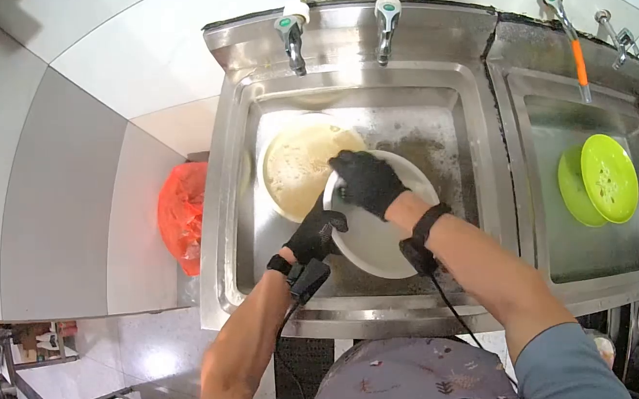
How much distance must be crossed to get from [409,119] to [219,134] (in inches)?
16.49

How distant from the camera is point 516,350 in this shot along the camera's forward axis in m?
0.224

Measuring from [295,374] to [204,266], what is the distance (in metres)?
1.082

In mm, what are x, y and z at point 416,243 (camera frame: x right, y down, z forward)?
(145, 64, 426)

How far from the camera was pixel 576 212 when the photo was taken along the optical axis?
522 millimetres

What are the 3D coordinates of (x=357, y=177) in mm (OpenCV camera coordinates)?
(65, -38, 516)

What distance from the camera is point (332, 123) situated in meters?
0.685

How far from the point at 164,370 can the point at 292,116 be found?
1.863 metres

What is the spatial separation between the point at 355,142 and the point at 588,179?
1.861ft

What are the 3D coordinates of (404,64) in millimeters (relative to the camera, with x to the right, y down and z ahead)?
(184, -310, 606)

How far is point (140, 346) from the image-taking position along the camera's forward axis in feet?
5.148

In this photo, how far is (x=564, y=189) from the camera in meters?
0.543

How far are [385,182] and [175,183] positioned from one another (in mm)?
777

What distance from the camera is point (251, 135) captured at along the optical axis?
0.663m

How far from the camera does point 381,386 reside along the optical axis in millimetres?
263

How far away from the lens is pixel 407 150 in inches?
25.18

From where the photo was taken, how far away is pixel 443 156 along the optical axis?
24.39 inches
